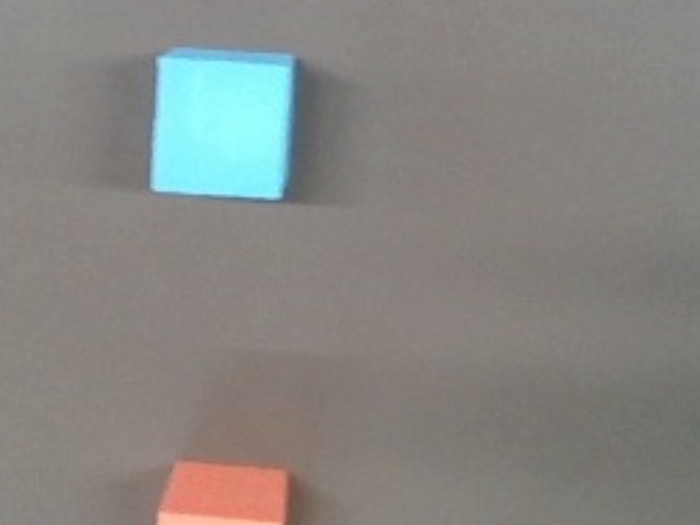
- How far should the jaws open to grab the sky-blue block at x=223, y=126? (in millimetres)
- approximately 61 millimetres
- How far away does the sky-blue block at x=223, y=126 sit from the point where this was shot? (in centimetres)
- approximately 47.2 centimetres
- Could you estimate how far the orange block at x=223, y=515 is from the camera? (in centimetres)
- approximately 52.5 centimetres
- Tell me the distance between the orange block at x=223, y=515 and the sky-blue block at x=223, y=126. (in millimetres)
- approximately 196 millimetres
